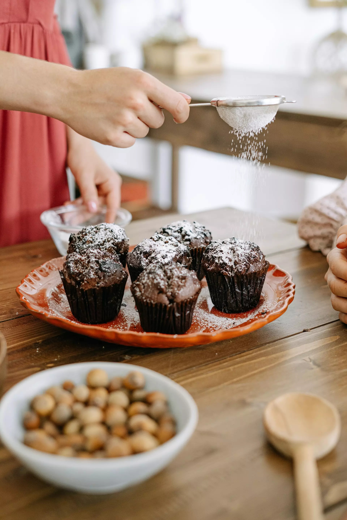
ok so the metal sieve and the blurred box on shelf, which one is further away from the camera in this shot blurred box on shelf
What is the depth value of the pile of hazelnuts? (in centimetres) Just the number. 61.6
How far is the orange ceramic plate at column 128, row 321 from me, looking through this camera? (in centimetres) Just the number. 81.2
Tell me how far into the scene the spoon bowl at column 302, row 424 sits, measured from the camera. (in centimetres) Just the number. 63.4
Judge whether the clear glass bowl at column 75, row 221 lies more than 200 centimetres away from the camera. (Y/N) N
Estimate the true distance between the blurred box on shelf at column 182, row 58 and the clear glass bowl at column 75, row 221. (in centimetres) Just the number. 105.1
